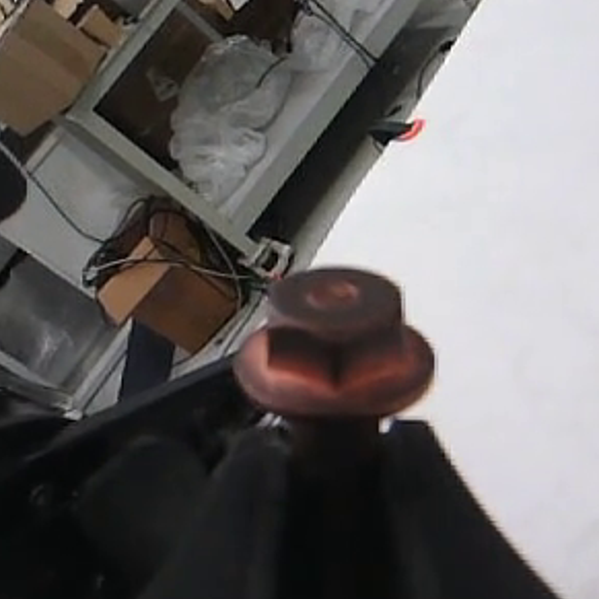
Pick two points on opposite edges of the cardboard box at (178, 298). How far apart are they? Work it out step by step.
True size ≈ 26.8 cm
Edge pixels: (132, 252), (213, 334)
Apparent size = sqrt((213 - 132)^2 + (334 - 252)^2) = 115 px
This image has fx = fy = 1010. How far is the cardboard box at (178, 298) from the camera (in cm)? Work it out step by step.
Depth = focal length * true size / apparent size = 1010 * 26.8 / 115 = 235.4 cm
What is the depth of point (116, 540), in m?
0.206
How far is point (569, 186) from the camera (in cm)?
60.8
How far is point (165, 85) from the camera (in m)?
2.537
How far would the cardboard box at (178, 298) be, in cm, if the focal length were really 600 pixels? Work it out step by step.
Depth = focal length * true size / apparent size = 600 * 26.8 / 115 = 139.8 cm
